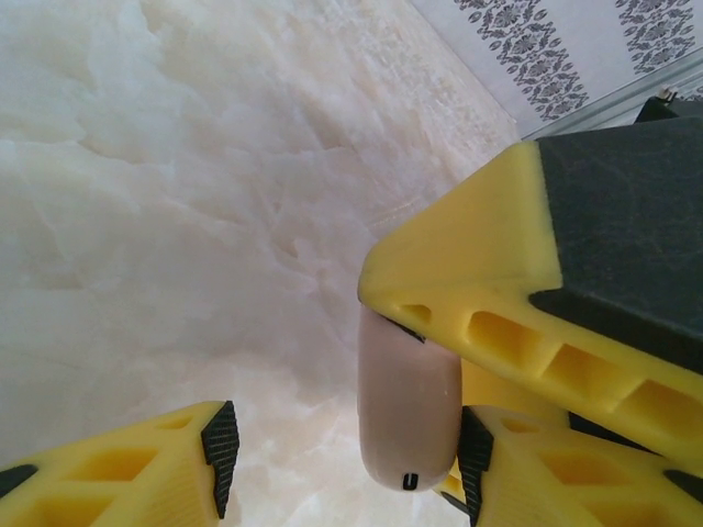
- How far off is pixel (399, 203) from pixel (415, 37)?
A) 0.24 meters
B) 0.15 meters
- A
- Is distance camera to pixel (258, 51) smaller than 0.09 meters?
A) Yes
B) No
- B
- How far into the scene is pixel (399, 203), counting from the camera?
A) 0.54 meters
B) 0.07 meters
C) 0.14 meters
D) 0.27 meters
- D
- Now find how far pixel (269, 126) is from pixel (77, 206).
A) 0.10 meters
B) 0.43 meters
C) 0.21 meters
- A
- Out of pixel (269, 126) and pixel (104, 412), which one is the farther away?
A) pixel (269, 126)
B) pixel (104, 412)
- A
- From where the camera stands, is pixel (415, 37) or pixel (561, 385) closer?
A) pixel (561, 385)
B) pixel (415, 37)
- A
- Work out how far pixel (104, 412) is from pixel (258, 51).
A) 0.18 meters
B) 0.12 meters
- A
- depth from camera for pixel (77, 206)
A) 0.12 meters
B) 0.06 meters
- A
